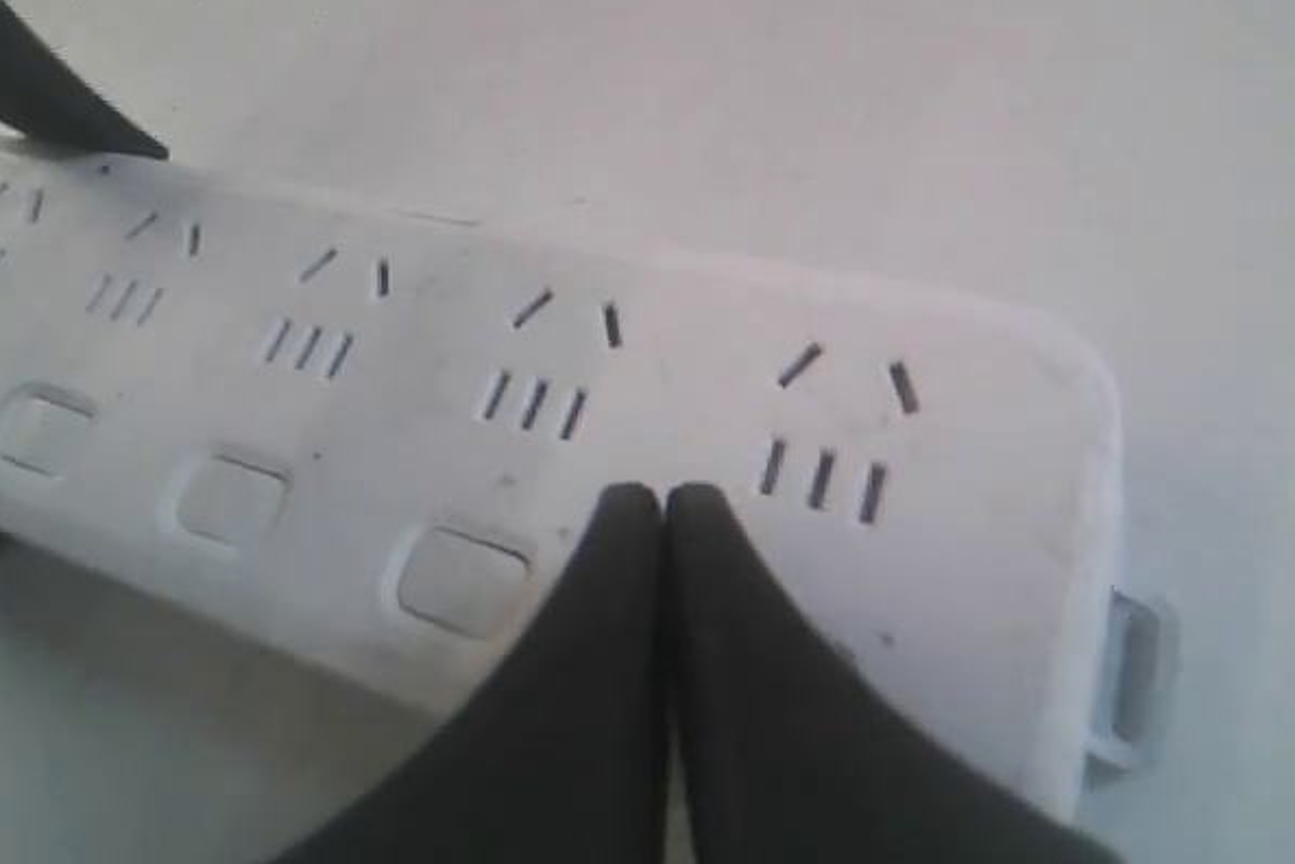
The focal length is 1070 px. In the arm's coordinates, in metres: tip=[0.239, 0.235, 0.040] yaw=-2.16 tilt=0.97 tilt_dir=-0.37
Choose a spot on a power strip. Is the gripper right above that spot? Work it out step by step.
Power strip: pixel (602, 387)
Spot straight below the gripper: (724, 673)
Offset right in the image ≈ -0.004 m
Offset up in the image ≈ 0.025 m
Image right, in the arm's axes = (cos(yaw), sin(yaw)) = (cos(-2.16), sin(-2.16)) = (-0.556, -0.831)
Image up, in the arm's axes = (-sin(yaw), cos(yaw)) = (0.831, -0.556)
Move = offset right × image right + offset up × image up = -0.004 × (-0.556, -0.831) + 0.025 × (0.831, -0.556) = (0.023, -0.011) m
Target = tip + move = (0.239, 0.235) + (0.023, -0.011) = (0.262, 0.224) m
Distance to move = √(0.023² + (-0.011)²) = 0.025 m
Lined up (within 0.02 m)? 0.025 ≥ 0.02, so no
